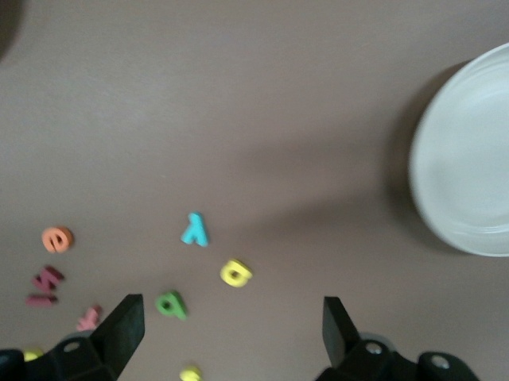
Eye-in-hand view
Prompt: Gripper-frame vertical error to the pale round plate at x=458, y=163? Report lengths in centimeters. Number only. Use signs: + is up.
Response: 7.2

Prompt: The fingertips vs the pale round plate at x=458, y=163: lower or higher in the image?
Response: Lower.

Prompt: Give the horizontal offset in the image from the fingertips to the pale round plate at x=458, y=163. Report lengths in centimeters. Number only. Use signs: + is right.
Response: 20.8

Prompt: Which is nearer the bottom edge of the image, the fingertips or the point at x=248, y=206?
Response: The fingertips.

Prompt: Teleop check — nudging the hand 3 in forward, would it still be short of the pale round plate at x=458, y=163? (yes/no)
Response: Yes.

